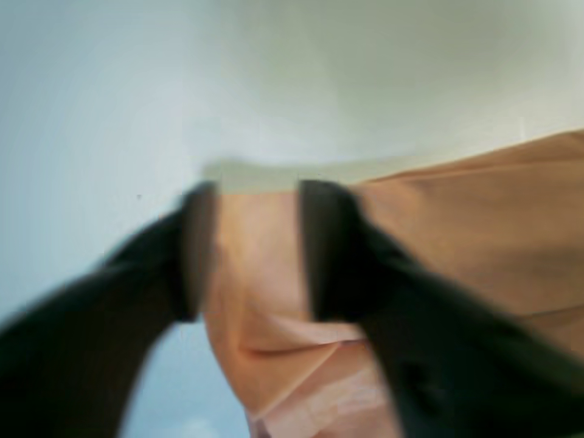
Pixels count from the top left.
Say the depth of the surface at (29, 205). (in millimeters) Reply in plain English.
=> 186 mm.
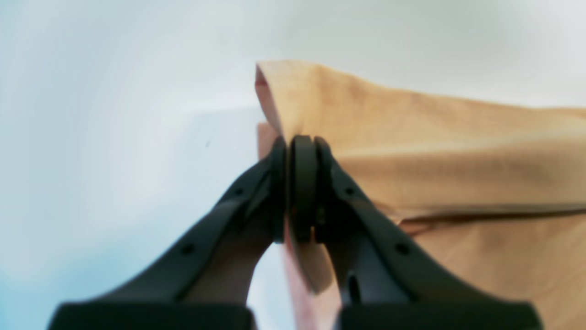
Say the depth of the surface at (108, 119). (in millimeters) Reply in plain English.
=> 154 mm.
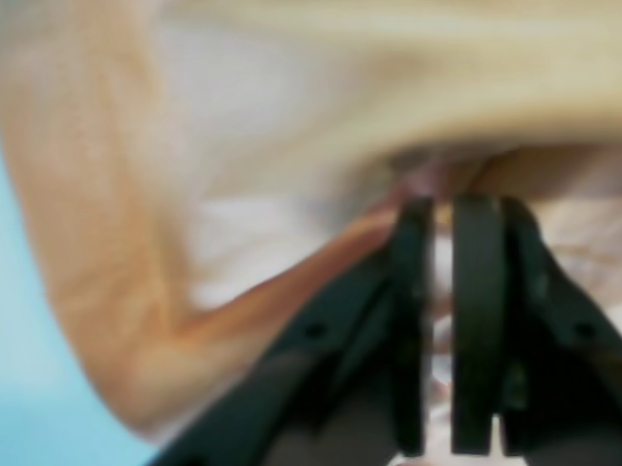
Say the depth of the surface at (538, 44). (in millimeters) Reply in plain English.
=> 107 mm.
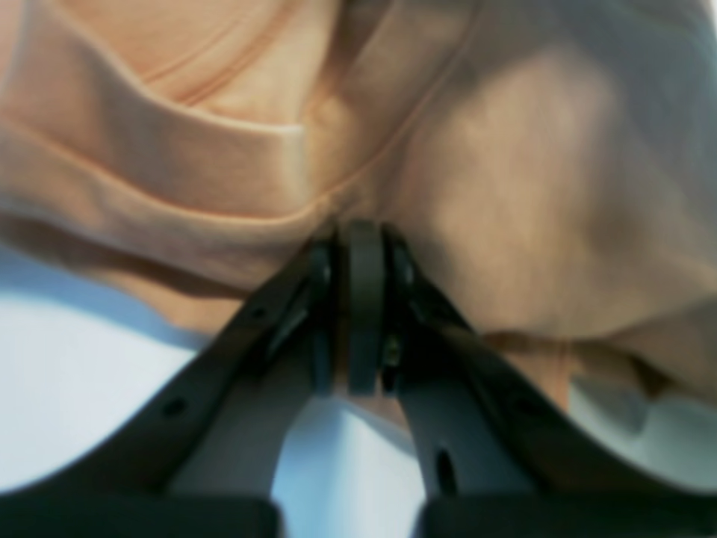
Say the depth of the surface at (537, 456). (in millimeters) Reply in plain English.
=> 53 mm.
